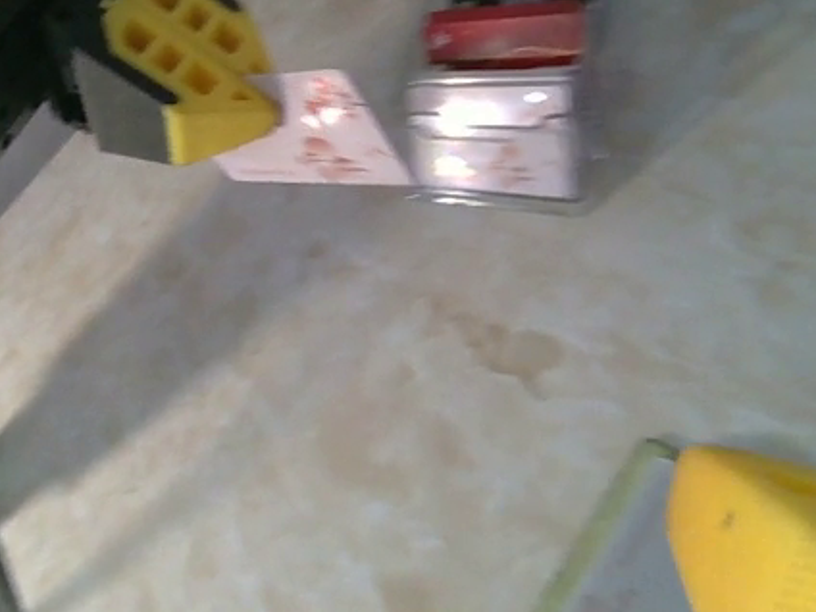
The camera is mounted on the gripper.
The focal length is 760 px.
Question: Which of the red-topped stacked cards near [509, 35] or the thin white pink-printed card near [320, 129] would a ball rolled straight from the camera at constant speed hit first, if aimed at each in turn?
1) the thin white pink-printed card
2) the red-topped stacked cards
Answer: 1

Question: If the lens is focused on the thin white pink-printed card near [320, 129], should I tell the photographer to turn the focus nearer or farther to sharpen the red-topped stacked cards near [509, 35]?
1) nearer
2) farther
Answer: 2

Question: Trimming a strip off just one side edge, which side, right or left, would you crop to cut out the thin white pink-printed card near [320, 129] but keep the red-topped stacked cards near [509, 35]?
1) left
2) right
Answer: 1

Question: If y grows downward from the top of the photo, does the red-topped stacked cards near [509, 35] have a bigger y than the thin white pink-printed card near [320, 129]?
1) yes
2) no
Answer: 2

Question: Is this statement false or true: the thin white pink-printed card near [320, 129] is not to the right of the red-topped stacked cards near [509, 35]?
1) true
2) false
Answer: 1

